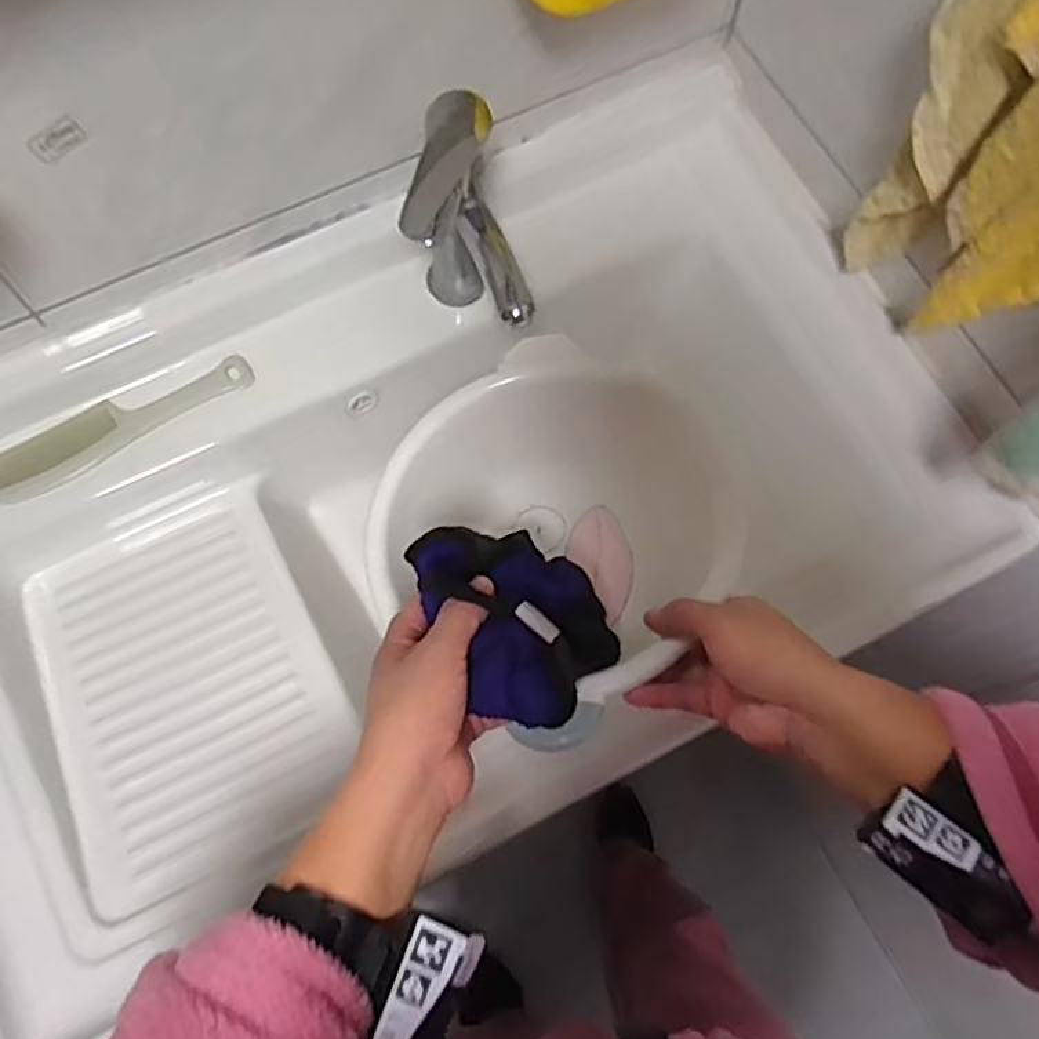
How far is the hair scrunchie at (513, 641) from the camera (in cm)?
47.3
